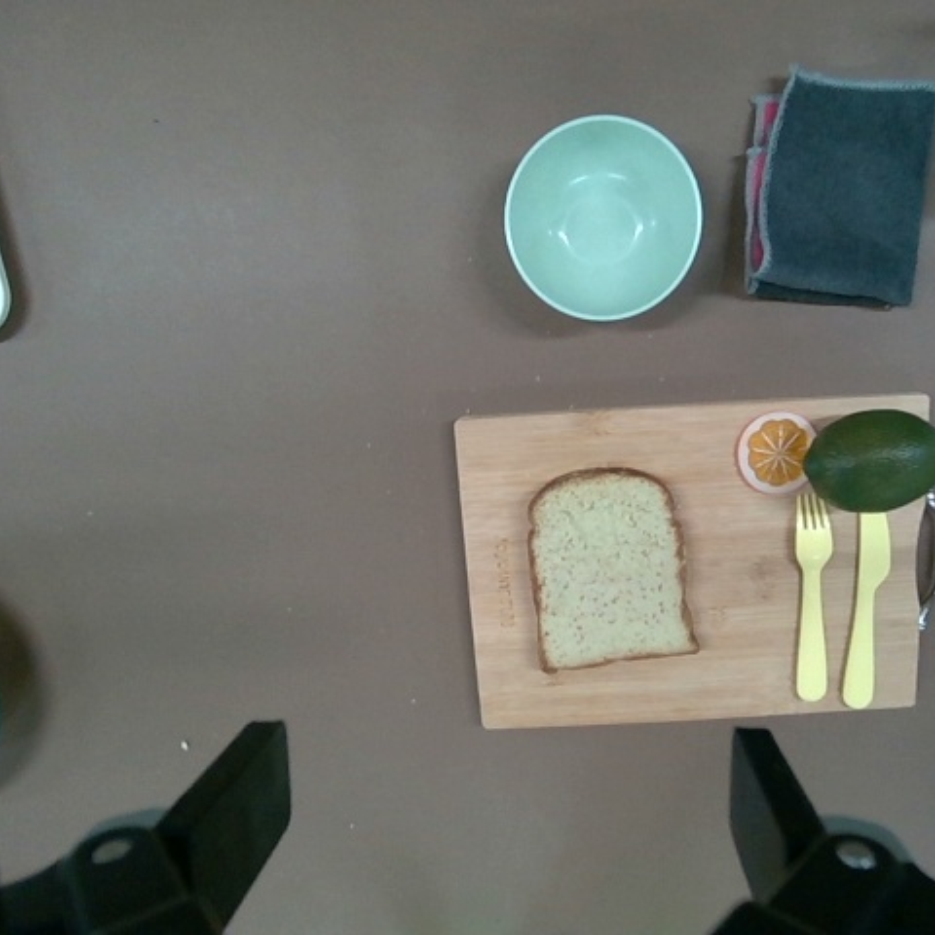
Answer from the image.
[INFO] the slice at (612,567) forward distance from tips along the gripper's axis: 37.5 cm
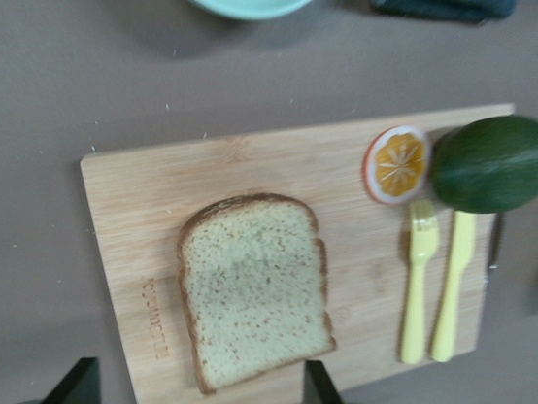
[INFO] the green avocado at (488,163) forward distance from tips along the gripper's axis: 8.8 cm
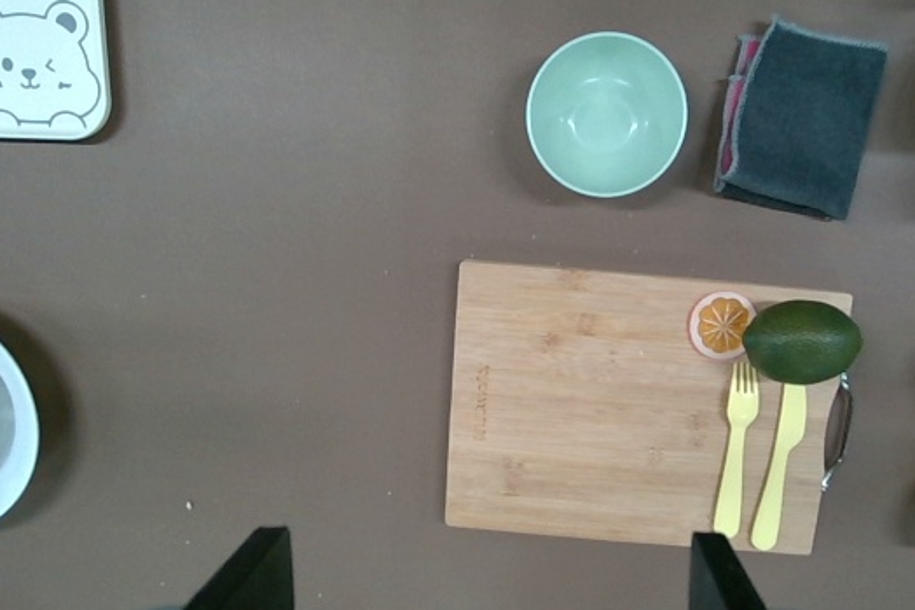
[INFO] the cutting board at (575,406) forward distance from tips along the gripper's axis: 41.1 cm
